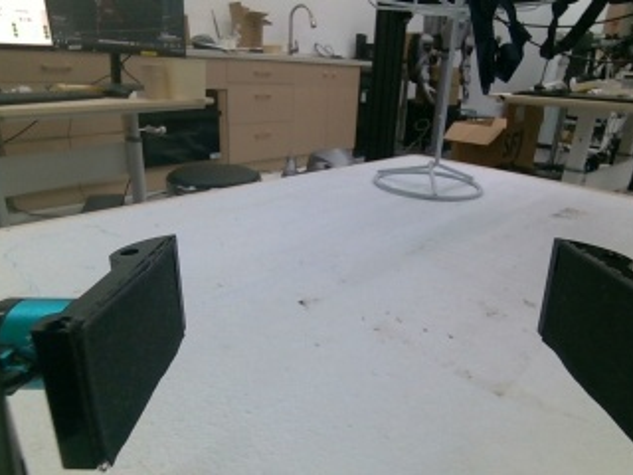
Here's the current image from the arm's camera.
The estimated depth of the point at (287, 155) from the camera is 3.32 metres.
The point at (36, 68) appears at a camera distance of 2.10 metres.
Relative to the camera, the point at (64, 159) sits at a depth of 1.74 metres.
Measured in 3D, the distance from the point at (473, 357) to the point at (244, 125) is 2.98 metres.
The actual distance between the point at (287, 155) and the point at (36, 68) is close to 1.69 metres.
